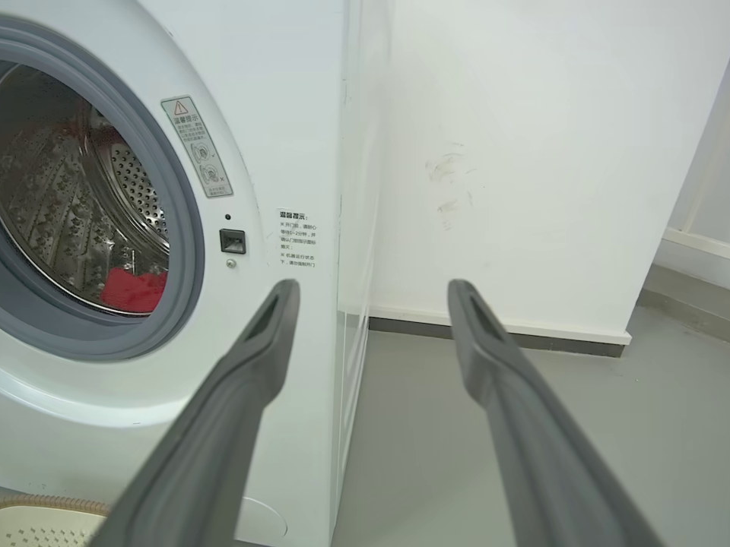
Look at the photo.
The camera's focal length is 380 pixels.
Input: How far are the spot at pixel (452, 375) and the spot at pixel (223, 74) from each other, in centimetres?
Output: 82.4 centimetres
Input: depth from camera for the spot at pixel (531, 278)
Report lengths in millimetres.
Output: 950 millimetres
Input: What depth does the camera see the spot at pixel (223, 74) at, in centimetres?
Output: 26.5 centimetres
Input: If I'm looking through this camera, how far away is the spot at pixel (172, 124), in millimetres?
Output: 304 millimetres
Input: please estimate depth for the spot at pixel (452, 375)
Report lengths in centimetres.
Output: 91.6 centimetres
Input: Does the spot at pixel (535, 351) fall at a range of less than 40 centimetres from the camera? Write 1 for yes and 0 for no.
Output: 0
